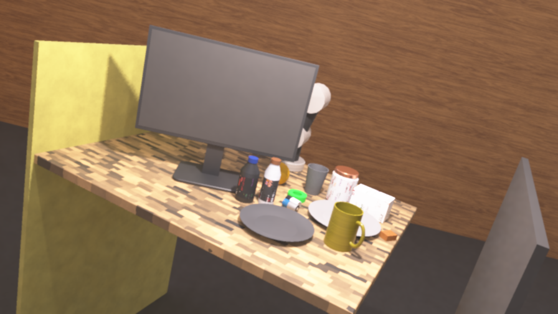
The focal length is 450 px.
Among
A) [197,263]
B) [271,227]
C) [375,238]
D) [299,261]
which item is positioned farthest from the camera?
[197,263]

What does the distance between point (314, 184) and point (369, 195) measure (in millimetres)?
186

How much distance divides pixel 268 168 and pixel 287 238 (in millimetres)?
247

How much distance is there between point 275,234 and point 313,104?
1.951 ft

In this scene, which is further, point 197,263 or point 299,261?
point 197,263

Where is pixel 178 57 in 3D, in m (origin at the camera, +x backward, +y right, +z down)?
(-1.355, -0.300, -0.296)

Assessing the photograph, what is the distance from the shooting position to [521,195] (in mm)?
1177

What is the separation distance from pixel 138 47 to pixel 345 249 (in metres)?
0.980

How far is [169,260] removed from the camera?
7.418ft

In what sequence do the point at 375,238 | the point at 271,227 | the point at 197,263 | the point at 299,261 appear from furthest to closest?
the point at 197,263, the point at 375,238, the point at 271,227, the point at 299,261

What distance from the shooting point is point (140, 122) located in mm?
1415

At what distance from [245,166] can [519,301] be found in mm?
788

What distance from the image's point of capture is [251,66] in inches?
53.85

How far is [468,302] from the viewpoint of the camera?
1434 mm

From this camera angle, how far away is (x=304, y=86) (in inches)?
54.76

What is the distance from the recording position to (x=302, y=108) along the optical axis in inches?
55.60

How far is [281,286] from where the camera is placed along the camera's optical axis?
3.420 feet

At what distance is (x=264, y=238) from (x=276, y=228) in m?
0.073

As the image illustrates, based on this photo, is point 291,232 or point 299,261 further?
point 291,232

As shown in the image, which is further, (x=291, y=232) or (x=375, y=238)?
(x=375, y=238)

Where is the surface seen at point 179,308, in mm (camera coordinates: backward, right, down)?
(-2254, -496, 753)

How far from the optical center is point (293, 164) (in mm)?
1716

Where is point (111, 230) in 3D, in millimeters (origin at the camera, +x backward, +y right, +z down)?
(-1781, -656, 287)
